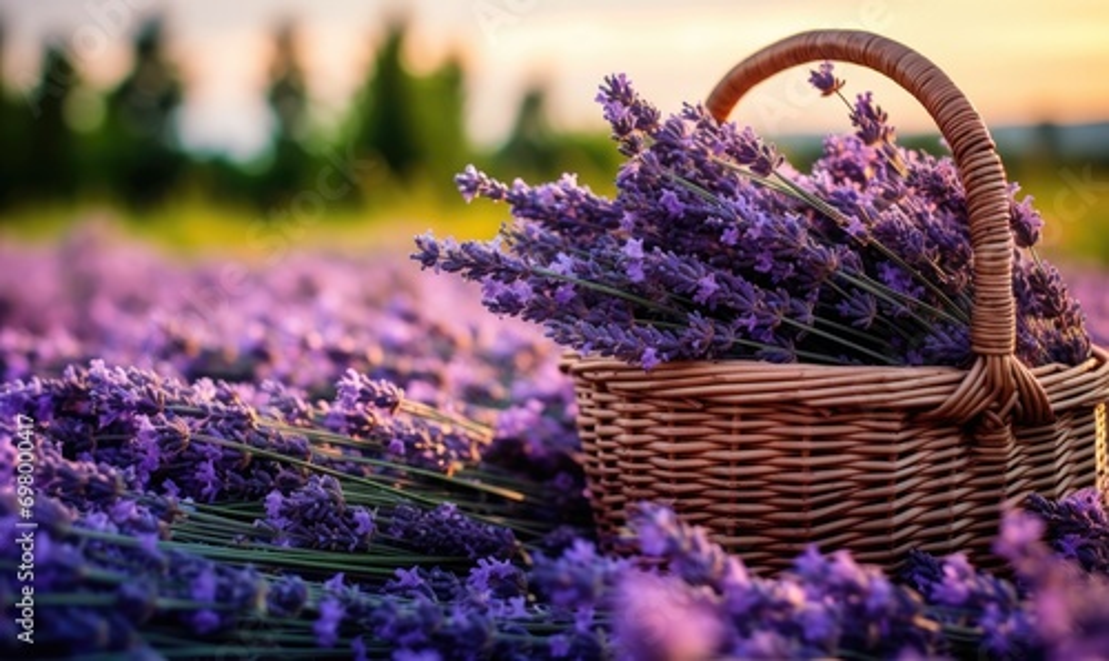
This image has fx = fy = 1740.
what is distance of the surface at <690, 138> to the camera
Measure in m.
1.005 metres
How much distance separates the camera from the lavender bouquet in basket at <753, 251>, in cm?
98.5 centimetres
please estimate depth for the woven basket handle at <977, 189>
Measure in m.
0.957 metres
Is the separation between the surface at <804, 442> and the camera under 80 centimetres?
No
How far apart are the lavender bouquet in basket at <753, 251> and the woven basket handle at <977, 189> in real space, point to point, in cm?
12.7 centimetres
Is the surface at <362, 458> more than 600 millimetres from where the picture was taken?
Yes
